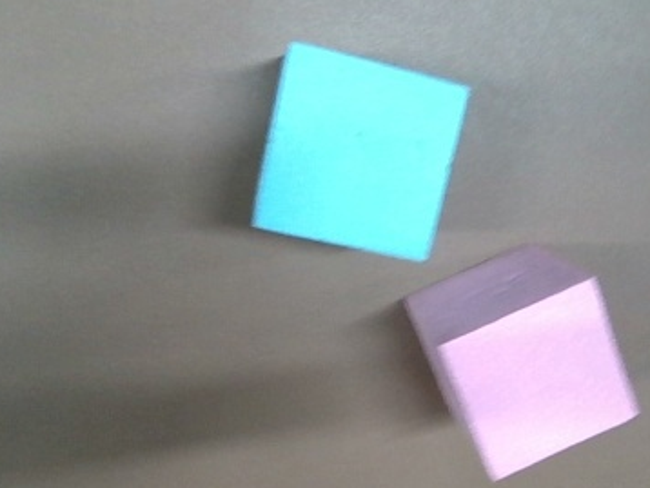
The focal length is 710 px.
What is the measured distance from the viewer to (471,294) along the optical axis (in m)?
0.273

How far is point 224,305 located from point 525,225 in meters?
0.132

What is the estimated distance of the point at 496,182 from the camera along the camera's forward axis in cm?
29.4

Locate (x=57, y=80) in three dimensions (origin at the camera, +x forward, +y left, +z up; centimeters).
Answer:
(27.4, 10.0, 6.1)

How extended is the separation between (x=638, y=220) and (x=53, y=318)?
9.88 inches

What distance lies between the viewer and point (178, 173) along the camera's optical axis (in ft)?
0.927

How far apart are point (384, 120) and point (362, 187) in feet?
0.073

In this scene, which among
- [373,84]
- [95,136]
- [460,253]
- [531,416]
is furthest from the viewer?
[460,253]

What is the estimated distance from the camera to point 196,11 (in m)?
0.272

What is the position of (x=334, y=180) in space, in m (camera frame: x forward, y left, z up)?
(0.227, -0.003, 0.020)

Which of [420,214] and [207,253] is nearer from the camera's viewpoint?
[420,214]

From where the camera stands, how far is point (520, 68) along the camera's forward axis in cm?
28.4

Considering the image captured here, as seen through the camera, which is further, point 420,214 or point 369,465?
point 369,465

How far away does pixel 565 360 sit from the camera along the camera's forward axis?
24.5cm

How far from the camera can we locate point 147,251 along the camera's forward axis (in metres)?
0.288

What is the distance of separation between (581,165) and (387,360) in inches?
4.63

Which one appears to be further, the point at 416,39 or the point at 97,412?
the point at 97,412

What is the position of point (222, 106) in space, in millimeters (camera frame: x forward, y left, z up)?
(279, 39, 53)

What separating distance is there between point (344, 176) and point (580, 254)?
0.436ft

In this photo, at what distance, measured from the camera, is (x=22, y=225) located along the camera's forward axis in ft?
0.928

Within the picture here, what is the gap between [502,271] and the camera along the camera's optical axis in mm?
283

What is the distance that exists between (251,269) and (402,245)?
0.081 m

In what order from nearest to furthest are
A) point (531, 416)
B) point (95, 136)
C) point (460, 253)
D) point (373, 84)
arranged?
point (373, 84) → point (531, 416) → point (95, 136) → point (460, 253)
